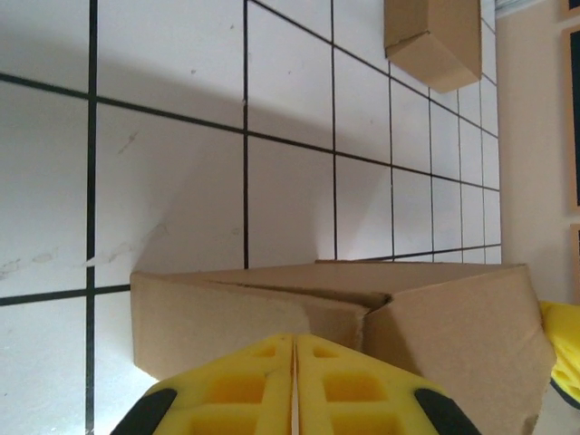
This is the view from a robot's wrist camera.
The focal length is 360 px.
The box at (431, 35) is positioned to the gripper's right.
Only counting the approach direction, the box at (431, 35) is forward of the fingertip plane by 33.5 centimeters.
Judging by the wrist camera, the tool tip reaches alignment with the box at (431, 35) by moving up.
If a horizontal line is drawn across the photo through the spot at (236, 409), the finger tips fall above it.
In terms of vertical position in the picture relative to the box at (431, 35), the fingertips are further down.
